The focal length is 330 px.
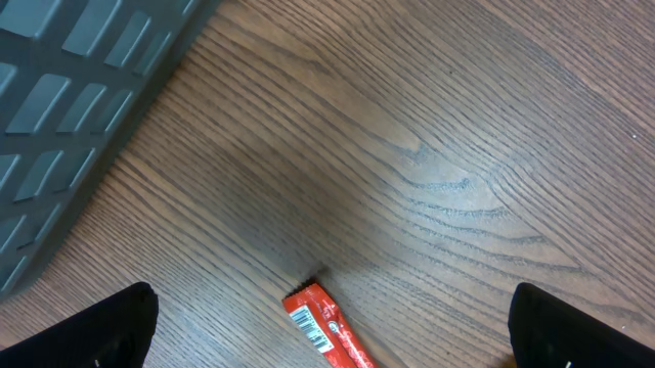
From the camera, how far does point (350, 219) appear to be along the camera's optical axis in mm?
223

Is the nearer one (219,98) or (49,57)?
(49,57)

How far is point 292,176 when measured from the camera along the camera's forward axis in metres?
0.222

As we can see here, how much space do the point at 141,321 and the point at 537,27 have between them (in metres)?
0.258

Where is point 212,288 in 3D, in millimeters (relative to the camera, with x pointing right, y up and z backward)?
(-81, -72, -230)

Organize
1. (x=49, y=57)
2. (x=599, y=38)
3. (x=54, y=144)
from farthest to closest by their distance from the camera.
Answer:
(x=599, y=38), (x=54, y=144), (x=49, y=57)

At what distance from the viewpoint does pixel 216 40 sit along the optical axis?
0.216 metres

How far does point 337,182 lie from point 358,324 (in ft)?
0.327

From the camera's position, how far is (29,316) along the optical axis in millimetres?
236

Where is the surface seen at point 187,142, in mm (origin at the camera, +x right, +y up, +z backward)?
(-95, 28, -222)

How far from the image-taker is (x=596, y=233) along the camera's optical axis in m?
0.218

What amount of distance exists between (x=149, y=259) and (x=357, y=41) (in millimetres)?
204

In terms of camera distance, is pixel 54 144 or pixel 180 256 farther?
pixel 180 256

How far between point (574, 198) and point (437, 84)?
0.118 m

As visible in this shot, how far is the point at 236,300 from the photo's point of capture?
0.755 feet

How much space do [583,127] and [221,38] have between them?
242 mm

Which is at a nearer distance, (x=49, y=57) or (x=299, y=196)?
(x=49, y=57)

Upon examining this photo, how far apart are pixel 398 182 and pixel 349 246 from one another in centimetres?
5.4

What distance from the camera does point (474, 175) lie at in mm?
217

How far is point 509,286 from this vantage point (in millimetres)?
223

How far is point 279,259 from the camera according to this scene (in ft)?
0.743

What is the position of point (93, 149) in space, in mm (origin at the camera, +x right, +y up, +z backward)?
(-133, 20, -185)

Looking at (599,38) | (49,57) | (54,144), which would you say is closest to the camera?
(49,57)
